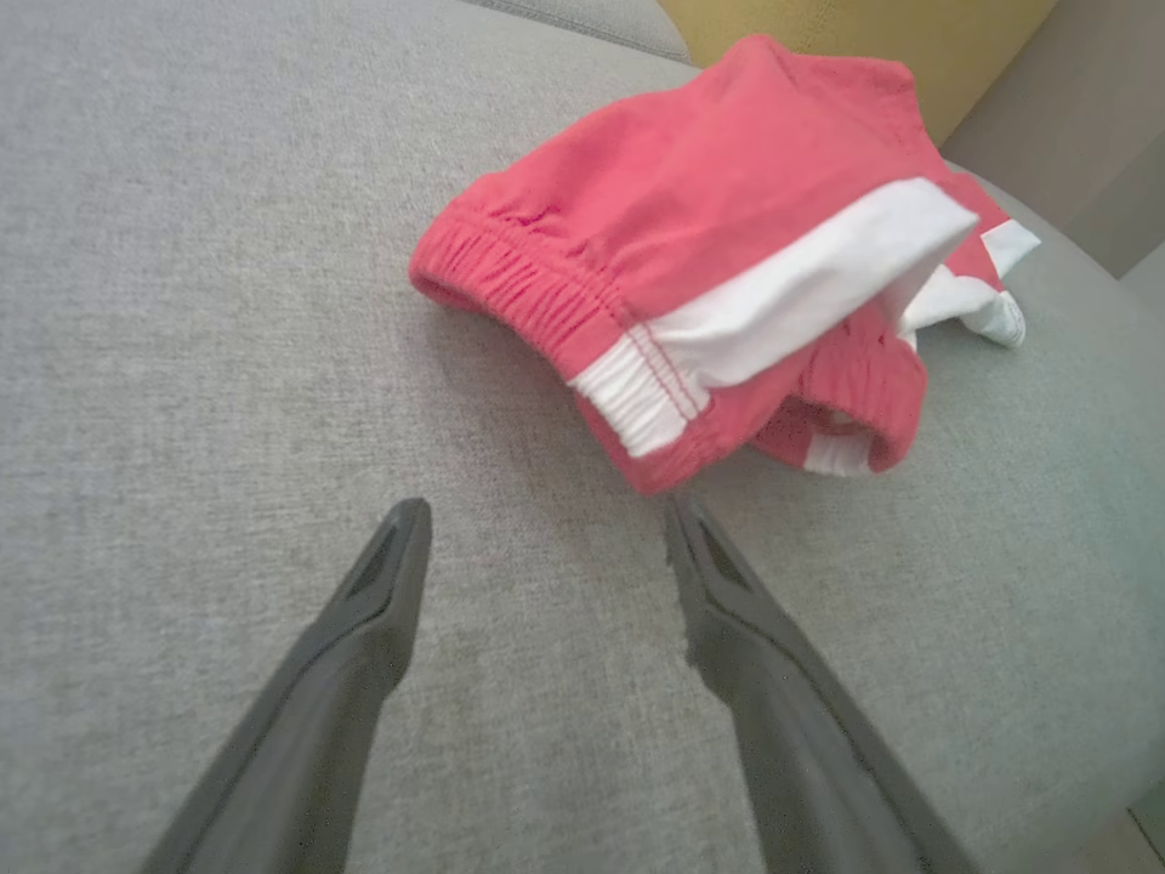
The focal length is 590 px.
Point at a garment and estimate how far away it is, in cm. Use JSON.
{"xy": [728, 219], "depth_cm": 11.3}
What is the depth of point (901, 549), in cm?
17.8
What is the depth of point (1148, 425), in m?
0.304
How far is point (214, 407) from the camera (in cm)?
12.3
